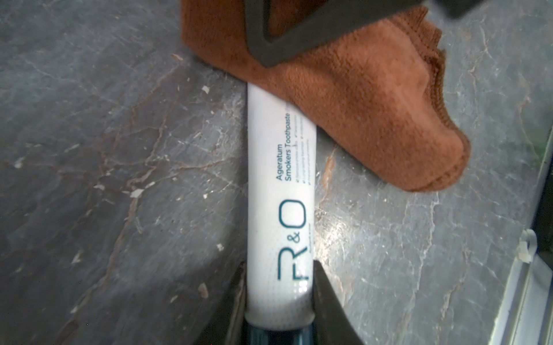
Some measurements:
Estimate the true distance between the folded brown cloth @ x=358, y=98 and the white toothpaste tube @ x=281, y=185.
5.7 cm

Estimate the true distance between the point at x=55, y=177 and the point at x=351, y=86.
14.4 cm

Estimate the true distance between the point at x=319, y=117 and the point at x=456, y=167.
8.0 cm

